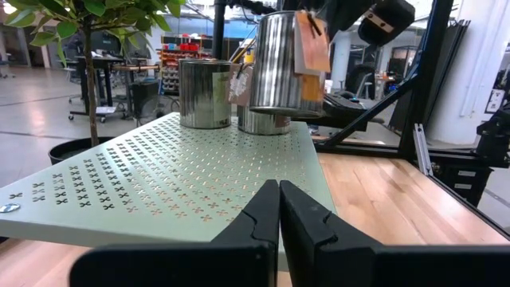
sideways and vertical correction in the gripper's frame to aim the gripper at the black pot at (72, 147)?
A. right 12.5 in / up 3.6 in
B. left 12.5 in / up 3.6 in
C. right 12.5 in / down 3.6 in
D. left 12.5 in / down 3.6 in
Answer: D. left 12.5 in / down 3.6 in
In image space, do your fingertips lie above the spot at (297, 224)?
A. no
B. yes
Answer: B. yes
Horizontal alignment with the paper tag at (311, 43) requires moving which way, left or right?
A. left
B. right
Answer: B. right
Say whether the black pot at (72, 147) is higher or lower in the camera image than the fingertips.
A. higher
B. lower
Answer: A. higher
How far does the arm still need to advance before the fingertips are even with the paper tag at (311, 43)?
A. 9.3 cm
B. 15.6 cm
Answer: B. 15.6 cm
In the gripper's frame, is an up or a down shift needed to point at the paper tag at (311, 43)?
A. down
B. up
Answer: B. up
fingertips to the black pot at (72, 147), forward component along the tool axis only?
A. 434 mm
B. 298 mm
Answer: B. 298 mm
